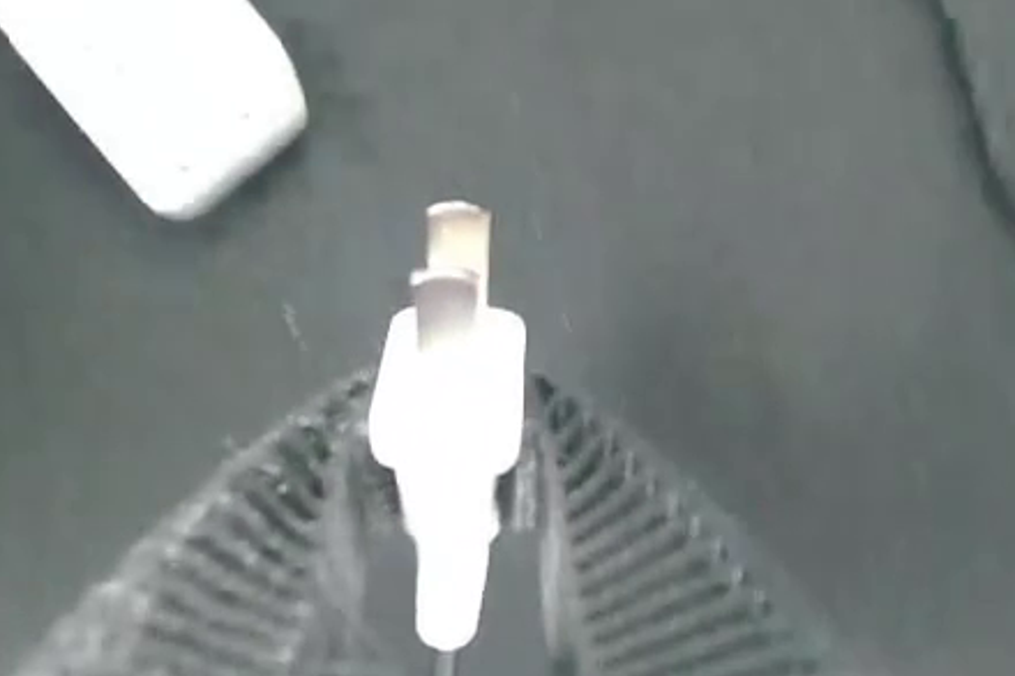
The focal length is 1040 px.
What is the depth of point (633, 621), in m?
0.089
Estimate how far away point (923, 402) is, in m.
0.198
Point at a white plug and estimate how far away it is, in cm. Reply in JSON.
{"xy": [446, 414], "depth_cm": 11.2}
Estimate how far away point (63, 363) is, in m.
0.173
